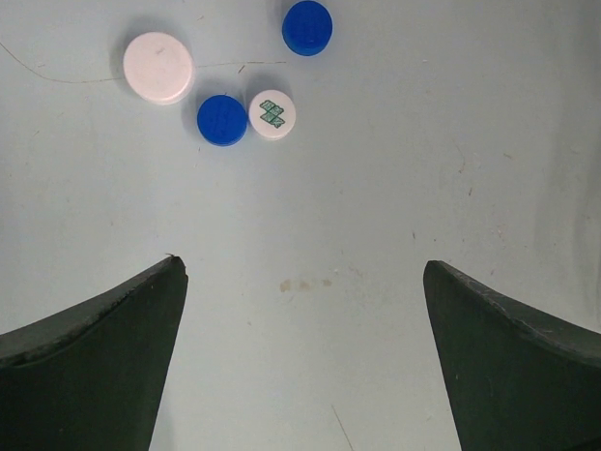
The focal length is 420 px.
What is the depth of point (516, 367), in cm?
8.2
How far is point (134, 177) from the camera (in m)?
0.26
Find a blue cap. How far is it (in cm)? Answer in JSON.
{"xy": [306, 24], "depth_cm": 25.1}
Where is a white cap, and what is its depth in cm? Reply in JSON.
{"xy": [158, 64], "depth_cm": 23.9}
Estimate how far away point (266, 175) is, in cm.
26.9
